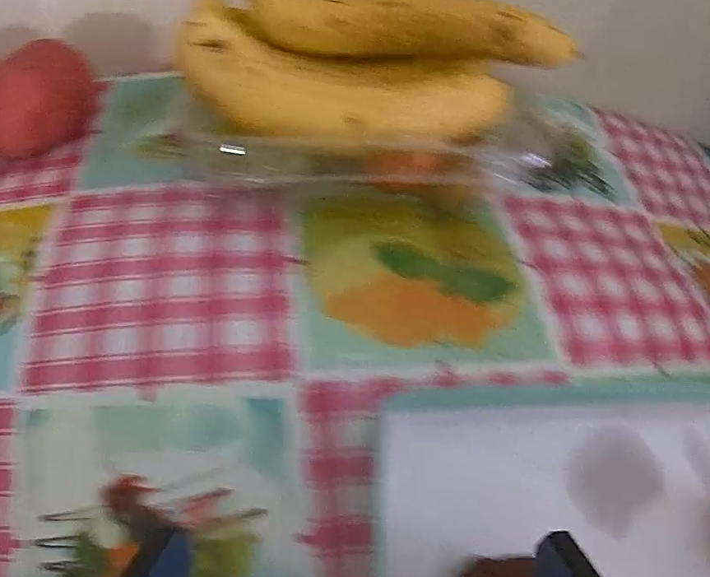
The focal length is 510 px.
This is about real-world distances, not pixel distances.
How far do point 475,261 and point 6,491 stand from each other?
0.789 ft

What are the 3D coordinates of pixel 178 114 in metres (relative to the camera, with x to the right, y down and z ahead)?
(-0.078, -0.082, 0.211)

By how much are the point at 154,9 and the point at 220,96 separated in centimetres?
17.3

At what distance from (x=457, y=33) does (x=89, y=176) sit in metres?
0.214

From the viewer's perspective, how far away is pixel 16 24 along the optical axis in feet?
0.899

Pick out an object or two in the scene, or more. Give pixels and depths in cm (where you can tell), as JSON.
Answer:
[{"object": "clear plastic box", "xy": [332, 161]}, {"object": "checked tablecloth", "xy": [151, 293], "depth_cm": 21.4}, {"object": "bananas", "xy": [349, 72], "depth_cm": 24.2}]

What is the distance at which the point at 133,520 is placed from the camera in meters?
0.162

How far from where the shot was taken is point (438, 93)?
22.8 centimetres

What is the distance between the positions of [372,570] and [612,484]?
113 mm

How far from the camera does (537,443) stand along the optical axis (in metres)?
0.197

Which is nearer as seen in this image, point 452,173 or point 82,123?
point 452,173

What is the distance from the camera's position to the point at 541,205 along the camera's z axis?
0.970 ft

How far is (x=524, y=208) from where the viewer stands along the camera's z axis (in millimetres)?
290

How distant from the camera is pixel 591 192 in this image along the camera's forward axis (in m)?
0.315

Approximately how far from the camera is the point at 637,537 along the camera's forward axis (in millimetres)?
177

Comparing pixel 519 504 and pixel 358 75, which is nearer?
pixel 519 504

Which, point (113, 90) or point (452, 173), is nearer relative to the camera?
point (452, 173)

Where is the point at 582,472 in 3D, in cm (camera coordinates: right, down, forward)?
(9.9, 7.5, 19.2)
